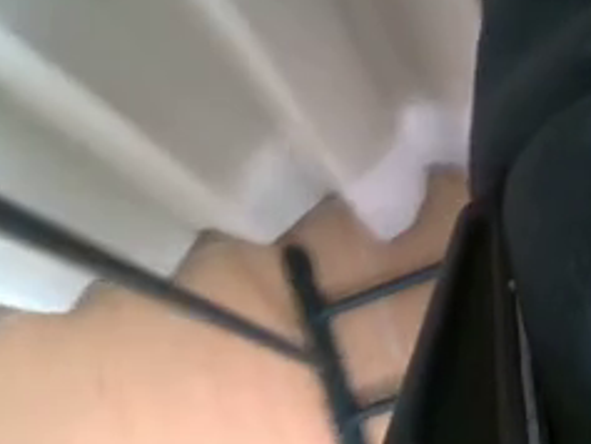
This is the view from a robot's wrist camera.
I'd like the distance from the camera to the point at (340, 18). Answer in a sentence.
Seen from the camera, the point at (340, 18) lies at a depth of 79 centimeters.

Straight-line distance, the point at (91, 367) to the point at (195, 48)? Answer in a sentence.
A straight line from the point at (91, 367) to the point at (195, 48) would be 74 centimeters long.

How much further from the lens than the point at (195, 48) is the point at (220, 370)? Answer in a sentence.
Subtracting the depth of the point at (195, 48) from that of the point at (220, 370) gives 51 centimeters.

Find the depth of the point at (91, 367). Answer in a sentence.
From where the picture was taken, the point at (91, 367) is about 138 centimeters away.

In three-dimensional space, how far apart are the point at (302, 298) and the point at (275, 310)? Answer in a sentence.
Taking depth into account, the point at (302, 298) and the point at (275, 310) are 5 centimeters apart.

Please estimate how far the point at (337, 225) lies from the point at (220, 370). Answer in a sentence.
The real-world distance between the point at (337, 225) and the point at (220, 370) is approximately 28 centimeters.

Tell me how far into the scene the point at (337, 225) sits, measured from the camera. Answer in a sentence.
The depth of the point at (337, 225) is 130 centimeters.

